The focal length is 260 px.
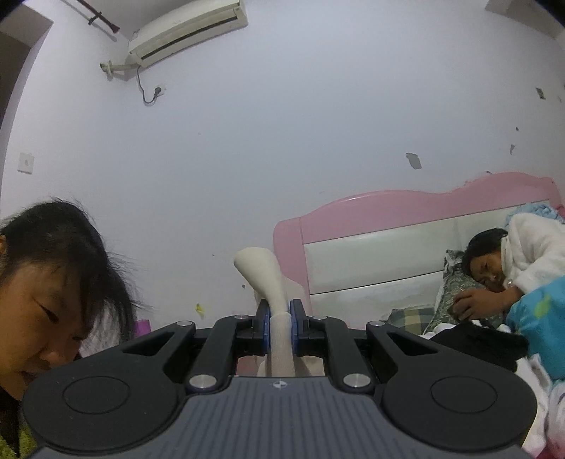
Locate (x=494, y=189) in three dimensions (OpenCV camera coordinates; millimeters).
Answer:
(923, -239, 856)

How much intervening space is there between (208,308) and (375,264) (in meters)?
0.71

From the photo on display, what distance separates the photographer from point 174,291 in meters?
1.14

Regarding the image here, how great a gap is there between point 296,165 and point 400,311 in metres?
0.70

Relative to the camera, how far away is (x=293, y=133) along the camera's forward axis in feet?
3.44

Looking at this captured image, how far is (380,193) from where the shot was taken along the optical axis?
38.44 inches

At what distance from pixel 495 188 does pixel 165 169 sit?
1514 mm

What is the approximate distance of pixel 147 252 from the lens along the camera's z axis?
1159 mm

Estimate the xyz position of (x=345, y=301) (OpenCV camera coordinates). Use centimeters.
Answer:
(22.8, 20.8, 92.5)

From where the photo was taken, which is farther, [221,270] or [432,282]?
[221,270]

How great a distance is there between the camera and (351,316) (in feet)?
2.98

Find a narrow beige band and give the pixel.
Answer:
(280, 346)

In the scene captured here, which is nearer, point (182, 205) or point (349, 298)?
point (349, 298)

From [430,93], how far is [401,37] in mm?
393

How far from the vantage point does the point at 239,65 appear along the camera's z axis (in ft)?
3.55

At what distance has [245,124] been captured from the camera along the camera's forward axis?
1.08 metres

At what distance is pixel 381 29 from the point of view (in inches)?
38.68

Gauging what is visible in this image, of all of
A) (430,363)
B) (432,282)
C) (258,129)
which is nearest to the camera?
(430,363)
